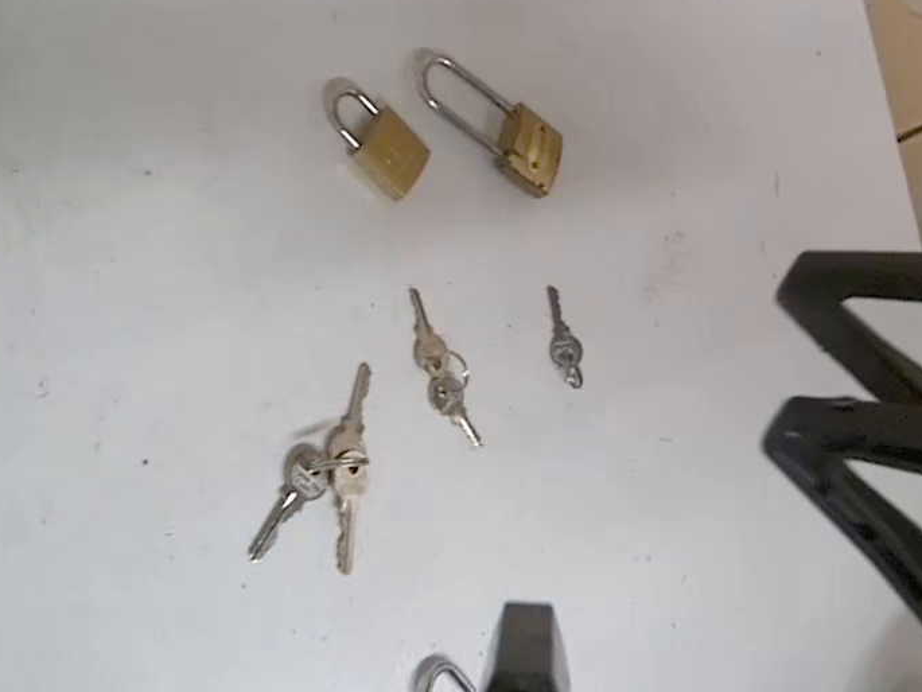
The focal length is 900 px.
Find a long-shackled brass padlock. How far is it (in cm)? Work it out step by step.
Pixel: (524, 150)
Opposite edges: (424, 54), (557, 176)
Span in the image = √((557 - 424)² + (176 - 54)²) = 180 px
Real span ≈ 7.3 cm
Depth = focal length · real span / span in the image = 900 · 7.3 / 180 = 36.5 cm
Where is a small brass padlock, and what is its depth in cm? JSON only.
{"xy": [389, 150], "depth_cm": 33.7}
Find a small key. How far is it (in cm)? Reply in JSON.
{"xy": [308, 475], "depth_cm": 30.3}
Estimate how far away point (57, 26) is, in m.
0.273
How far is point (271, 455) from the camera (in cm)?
29.9
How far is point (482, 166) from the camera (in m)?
0.378
